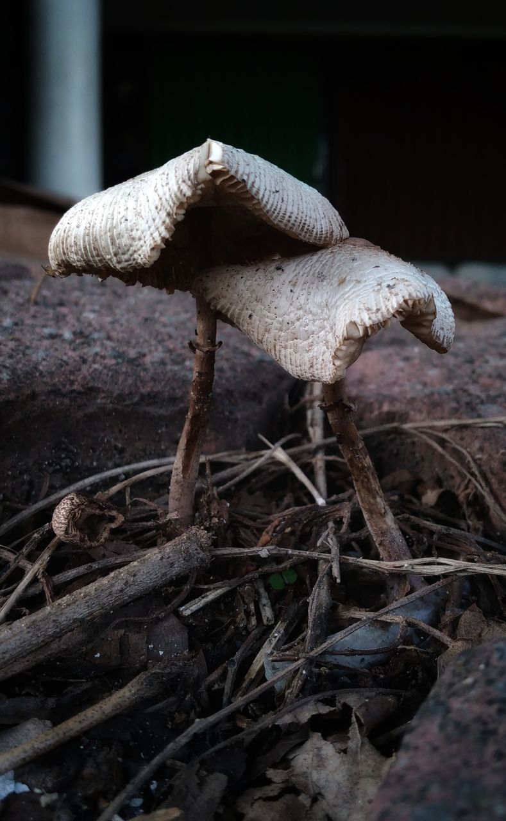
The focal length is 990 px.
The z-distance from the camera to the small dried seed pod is nine inches.
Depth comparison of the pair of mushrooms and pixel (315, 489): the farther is pixel (315, 489).
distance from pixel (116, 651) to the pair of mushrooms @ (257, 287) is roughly three inches
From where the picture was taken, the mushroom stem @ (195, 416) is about nine inches away.
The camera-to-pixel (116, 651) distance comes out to eight inches.
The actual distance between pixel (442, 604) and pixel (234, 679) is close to two inches.
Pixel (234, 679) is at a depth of eight inches.
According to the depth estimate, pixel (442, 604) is nine inches from the camera.
